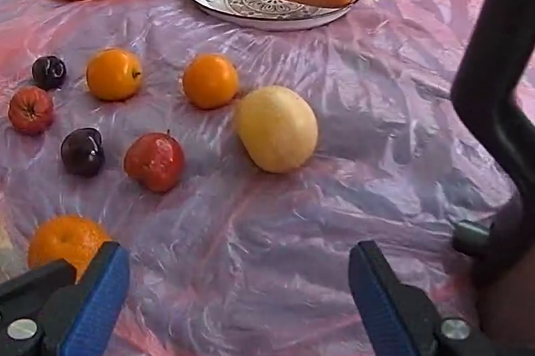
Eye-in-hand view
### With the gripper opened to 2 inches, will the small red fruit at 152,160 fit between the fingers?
yep

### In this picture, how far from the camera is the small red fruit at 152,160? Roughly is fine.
22 centimetres

